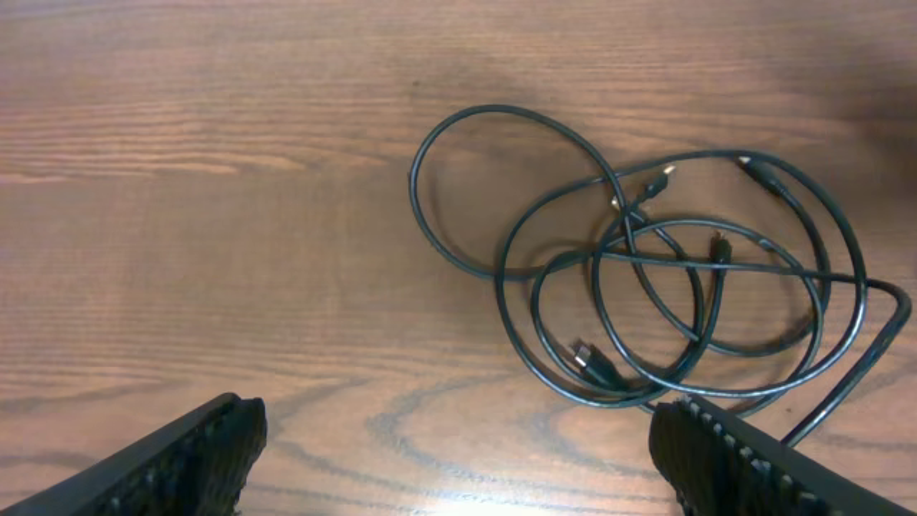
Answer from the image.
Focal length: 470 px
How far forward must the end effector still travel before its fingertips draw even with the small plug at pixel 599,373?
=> 7.8 in.
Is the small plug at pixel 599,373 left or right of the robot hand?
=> Right.
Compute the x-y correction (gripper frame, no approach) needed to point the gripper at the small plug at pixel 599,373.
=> Right by 4.0 in, down by 6.1 in.
